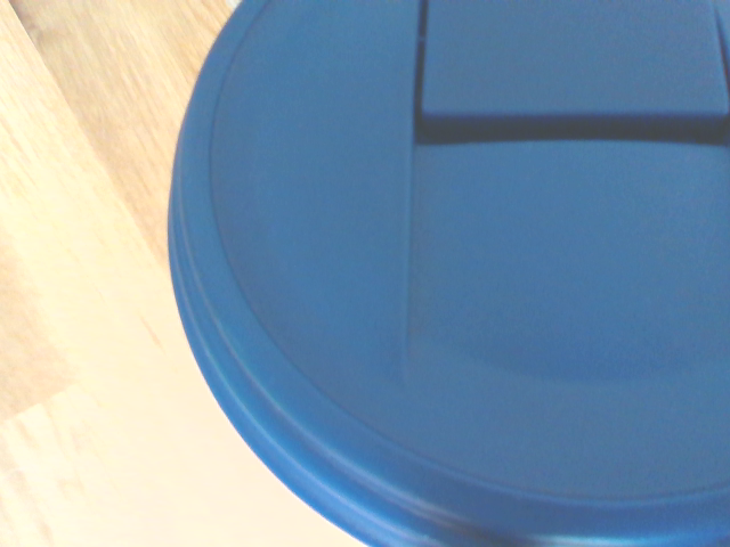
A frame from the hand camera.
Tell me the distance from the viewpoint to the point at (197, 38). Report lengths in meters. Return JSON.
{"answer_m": 0.351}

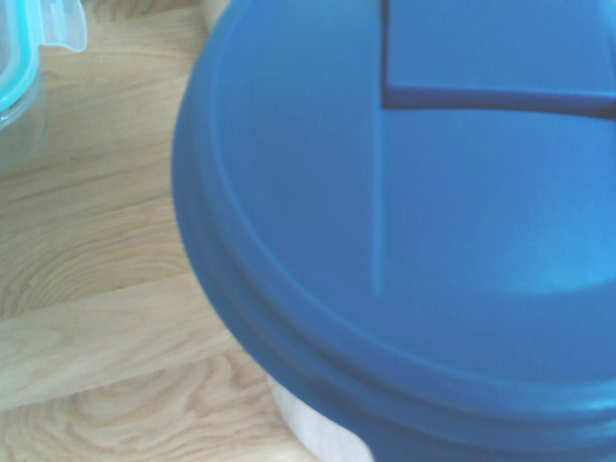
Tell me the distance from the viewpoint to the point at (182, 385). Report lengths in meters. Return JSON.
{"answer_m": 0.309}

